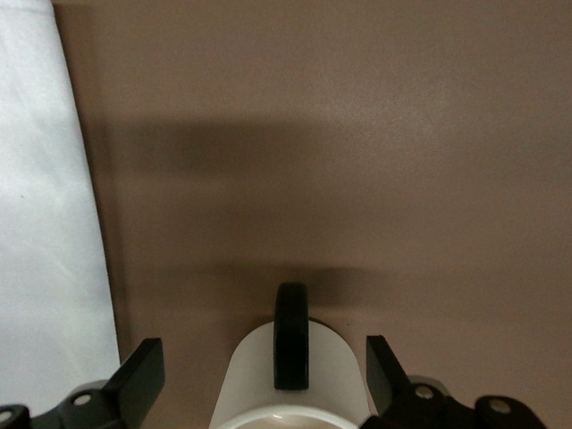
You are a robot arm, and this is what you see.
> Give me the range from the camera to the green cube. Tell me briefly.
No green cube in view, so I can't say.
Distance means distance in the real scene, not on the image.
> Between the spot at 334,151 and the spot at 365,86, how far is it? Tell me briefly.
It's about 4.0cm.
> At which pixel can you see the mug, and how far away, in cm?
291,383, 15.6cm
